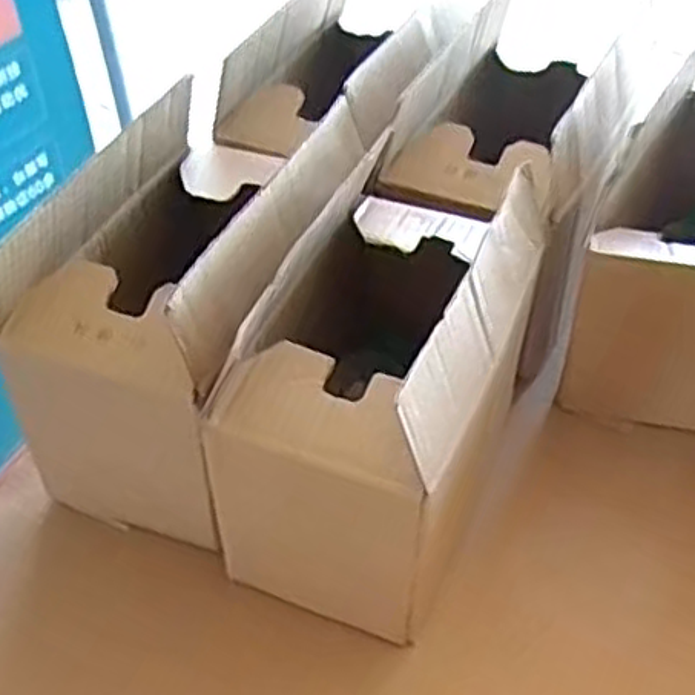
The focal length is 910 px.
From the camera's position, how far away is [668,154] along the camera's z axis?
0.756 m

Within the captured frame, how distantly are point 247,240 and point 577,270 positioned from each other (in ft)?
0.913

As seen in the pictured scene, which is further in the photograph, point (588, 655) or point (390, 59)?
point (390, 59)

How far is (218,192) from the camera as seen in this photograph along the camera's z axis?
2.080ft

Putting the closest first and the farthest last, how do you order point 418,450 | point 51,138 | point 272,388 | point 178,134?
point 418,450, point 272,388, point 178,134, point 51,138

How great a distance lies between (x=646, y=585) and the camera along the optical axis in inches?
23.65

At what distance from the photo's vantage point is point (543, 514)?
638mm

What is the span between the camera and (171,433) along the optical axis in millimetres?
582

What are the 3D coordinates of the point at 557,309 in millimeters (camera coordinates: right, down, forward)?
(160, -29, 690)

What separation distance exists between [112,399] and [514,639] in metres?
0.295

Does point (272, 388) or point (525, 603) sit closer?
point (272, 388)

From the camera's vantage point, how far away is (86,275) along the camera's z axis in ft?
1.750

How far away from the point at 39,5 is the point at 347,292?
0.457 m

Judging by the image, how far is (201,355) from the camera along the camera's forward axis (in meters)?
0.502

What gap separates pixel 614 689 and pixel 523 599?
0.078m

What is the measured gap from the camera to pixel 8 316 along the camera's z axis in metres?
0.521

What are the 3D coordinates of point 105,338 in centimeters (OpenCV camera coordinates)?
(-14.0, -0.5, 53.2)

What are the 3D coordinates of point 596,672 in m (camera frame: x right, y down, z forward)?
(0.156, 0.204, 0.562)

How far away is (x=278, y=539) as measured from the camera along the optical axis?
536 mm

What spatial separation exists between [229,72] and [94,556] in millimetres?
347

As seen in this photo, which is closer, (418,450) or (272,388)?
(418,450)

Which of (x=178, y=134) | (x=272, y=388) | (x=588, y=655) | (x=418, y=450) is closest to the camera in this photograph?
(x=418, y=450)

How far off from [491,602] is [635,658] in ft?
0.315
